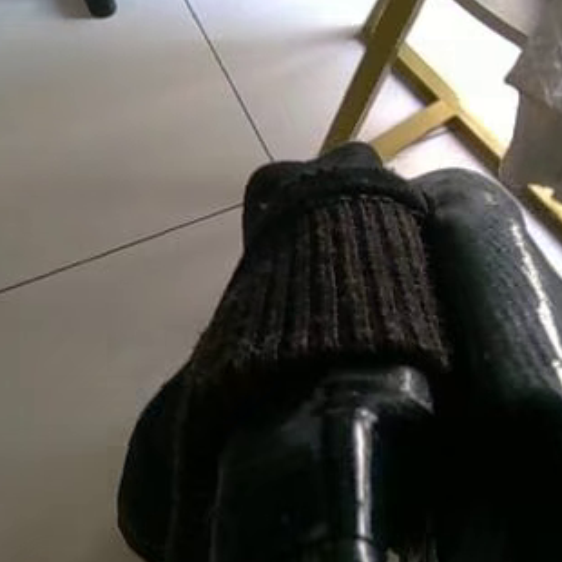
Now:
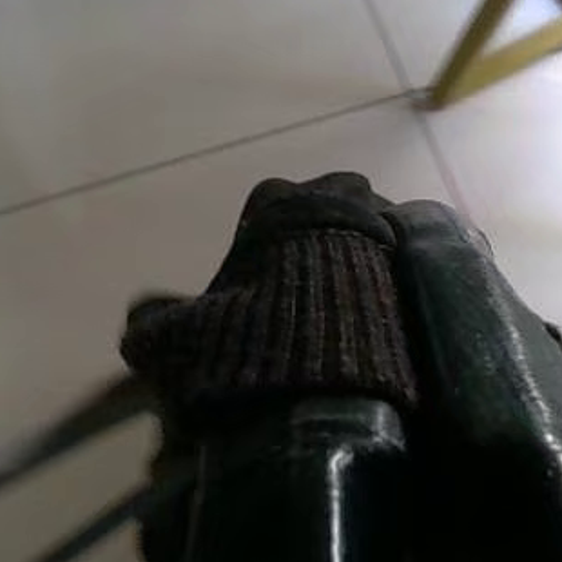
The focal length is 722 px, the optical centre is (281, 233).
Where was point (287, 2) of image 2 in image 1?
[165, 109]
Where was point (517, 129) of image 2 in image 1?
hidden
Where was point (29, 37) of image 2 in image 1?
out of view
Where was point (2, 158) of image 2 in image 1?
out of view
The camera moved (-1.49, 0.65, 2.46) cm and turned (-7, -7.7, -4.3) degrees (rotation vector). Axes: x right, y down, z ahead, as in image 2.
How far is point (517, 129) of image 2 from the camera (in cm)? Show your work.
Same point in image 1: hidden, so can't triangulate
Estimated depth: about 82.1 cm
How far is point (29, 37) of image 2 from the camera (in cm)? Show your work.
Same point in image 1: out of view, so can't triangulate
Estimated depth: about 85.9 cm
